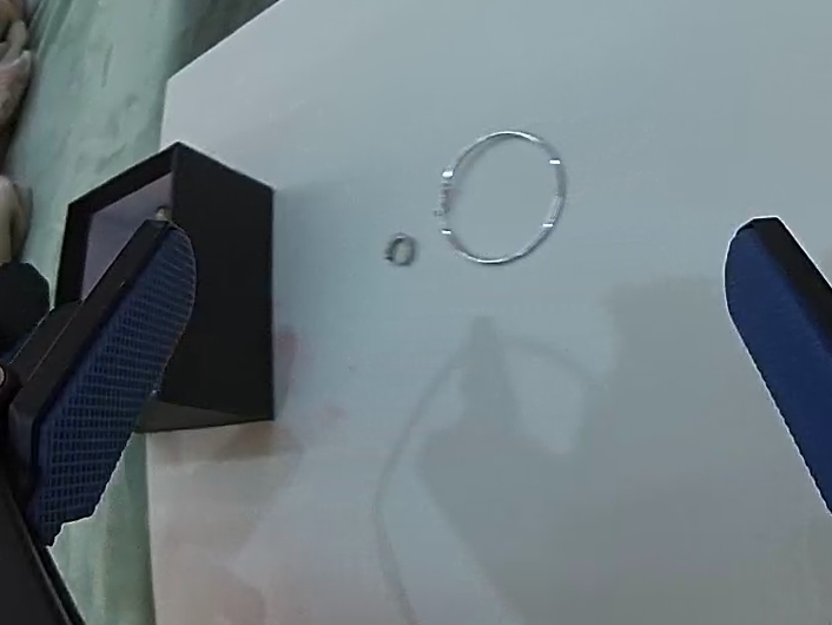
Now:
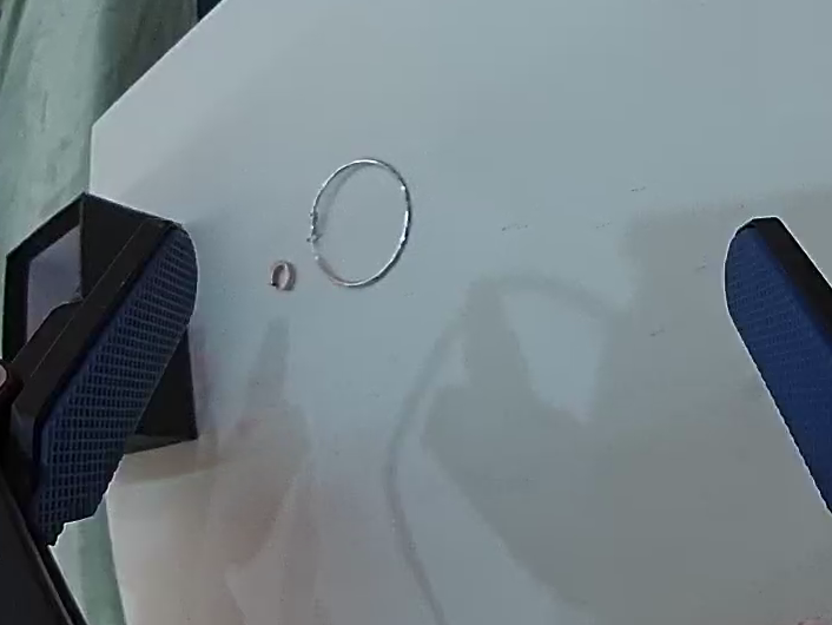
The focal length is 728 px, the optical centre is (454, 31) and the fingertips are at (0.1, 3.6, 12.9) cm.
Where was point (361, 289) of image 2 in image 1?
[496, 268]
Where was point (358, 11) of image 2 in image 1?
out of view
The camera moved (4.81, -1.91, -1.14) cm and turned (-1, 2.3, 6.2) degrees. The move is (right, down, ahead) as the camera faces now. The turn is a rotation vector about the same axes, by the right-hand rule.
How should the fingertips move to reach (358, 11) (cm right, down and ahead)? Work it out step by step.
Match in image 1: out of view, so can't triangulate
Depth by eye ≈ 32.0 cm
Right of the camera = (x - centre x) · depth / focal length = (358 - 454) · 32.0 / 728 = -4.2 cm
Down from the camera = (y - centre y) · depth / focal length = (11 - 31) · 32.0 / 728 = -0.9 cm
Offset = (right, down, depth) - fingertips = (-4.2, -0.9, 32.0) - (0.1, 3.6, 12.9) = (-4.3, -4.5, 19.1) cm
Between the fingers? no
